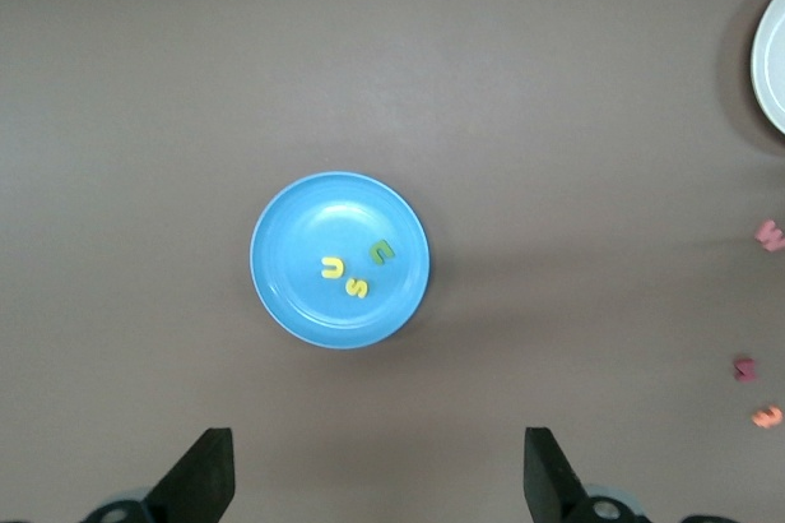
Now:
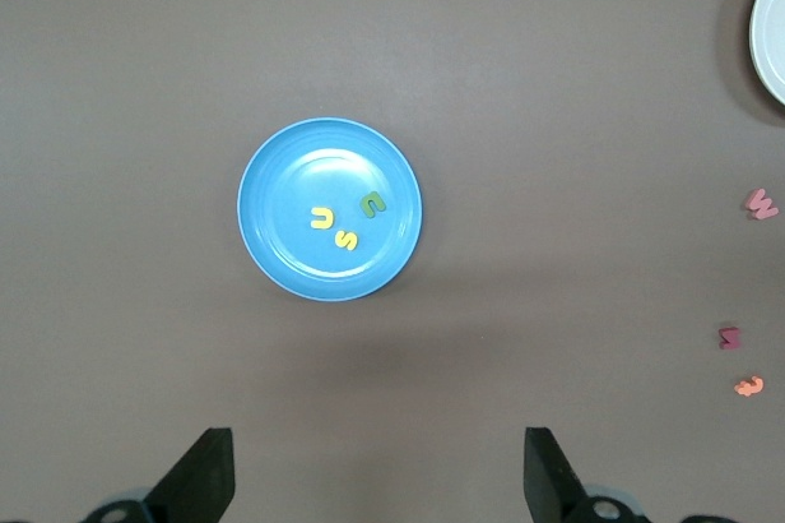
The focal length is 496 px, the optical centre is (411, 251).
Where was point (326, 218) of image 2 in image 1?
[337, 268]
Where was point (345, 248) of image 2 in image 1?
[357, 295]
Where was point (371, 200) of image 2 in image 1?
[379, 249]
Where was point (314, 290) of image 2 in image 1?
[327, 338]
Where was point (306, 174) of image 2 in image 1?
[315, 225]
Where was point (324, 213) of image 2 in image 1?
[334, 263]
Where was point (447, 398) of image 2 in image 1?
[463, 436]
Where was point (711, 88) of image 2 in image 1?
[715, 122]
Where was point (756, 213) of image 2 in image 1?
[766, 245]
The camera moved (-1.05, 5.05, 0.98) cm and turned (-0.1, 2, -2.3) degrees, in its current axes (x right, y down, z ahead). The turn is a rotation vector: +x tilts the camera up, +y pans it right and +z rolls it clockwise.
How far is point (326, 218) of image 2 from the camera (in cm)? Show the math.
Match in image 1: (337, 268)
Lens distortion: small
Corrected for the turn = (337, 268) rotated by (0.1, -2, 2.3) degrees = (319, 264)
Disparity in y = 264 - 218 = 46 px
Pixels from centre = 264 - 251 = 13 px
Depth = (focal length * move down - pixels from centre * move ahead) / disparity = (496 * 5.05 - 13 * 0.98) / 46 = (2504.8 - 12.74) / 46 = 2492.06 / 46 = 54.2 cm
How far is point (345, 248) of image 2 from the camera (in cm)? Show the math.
Match in image 1: (357, 295)
Lens distortion: small
Corrected for the turn = (357, 295) rotated by (0.1, -2, 2.3) degrees = (338, 292)
Disparity in y = 292 - 248 = 44 px
Pixels from centre = 292 - 251 = 41 px
Depth = (focal length * move down - pixels from centre * move ahead) / disparity = (496 * 5.05 - 41 * 0.98) / 44 = (2504.8 - 40.18) / 44 = 2464.62 / 44 = 56.0 cm
